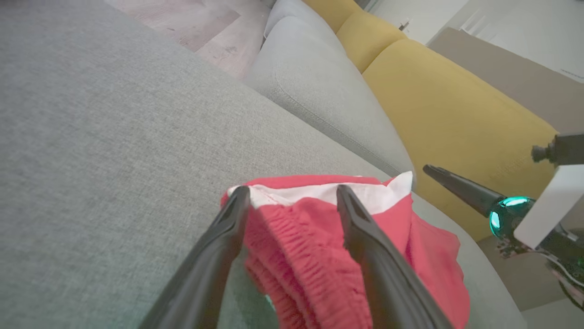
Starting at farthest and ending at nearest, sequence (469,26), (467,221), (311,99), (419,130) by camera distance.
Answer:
(469,26) > (419,130) > (467,221) > (311,99)

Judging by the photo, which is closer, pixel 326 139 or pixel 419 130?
pixel 326 139

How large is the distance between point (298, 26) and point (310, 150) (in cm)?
99.1

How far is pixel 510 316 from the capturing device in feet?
1.123

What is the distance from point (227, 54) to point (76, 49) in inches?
48.27

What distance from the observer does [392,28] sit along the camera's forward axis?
1.482m

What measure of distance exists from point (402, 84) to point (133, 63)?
1.156m

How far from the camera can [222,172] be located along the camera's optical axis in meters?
0.163

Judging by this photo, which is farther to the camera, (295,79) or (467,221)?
(467,221)

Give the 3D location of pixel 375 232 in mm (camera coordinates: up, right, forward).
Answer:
(-20, 29, 77)

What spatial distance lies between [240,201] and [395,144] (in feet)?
2.224

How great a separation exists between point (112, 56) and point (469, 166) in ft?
2.656

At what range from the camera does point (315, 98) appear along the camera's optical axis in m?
0.517

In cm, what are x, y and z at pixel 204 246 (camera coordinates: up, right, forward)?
(-2.3, -2.8, 7.2)

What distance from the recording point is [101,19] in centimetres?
20.1

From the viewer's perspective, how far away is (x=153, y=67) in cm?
19.7

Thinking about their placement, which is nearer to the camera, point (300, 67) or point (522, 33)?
point (300, 67)

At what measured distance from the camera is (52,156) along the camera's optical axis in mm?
106

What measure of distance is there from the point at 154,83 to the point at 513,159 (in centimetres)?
79.3

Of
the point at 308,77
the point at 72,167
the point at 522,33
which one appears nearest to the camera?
the point at 72,167

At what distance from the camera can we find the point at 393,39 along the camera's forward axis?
4.552 feet

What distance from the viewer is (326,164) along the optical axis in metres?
0.269

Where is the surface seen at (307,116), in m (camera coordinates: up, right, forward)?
(0.130, 0.033, 0.498)
